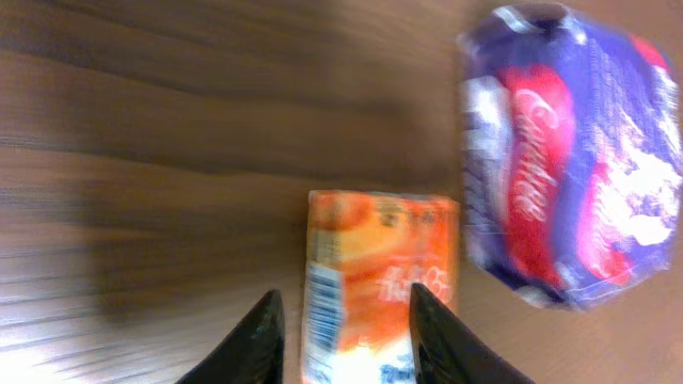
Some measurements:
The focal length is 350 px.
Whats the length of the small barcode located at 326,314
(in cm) 2.6
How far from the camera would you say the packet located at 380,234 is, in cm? 10.9
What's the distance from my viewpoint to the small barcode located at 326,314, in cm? 10.9
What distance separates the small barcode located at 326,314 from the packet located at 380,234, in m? 0.030
